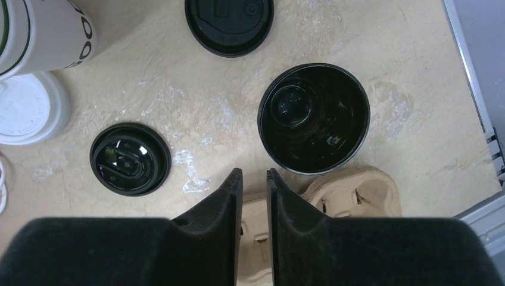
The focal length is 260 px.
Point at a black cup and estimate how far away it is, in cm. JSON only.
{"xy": [314, 106], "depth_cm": 28.5}
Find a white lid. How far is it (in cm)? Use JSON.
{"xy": [34, 98], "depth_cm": 25.1}
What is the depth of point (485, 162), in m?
0.352
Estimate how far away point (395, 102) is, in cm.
31.5
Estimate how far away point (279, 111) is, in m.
0.288
